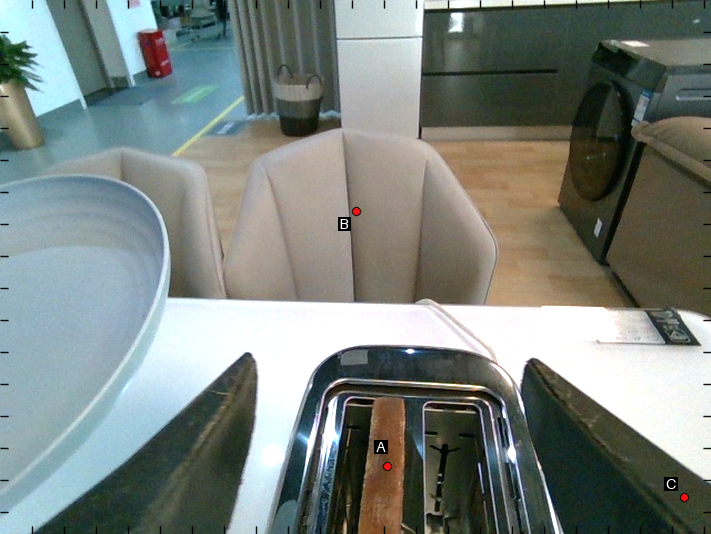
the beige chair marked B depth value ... 857 millimetres
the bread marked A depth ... 206 millimetres
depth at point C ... 62 millimetres
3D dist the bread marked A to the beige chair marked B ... 683 millimetres
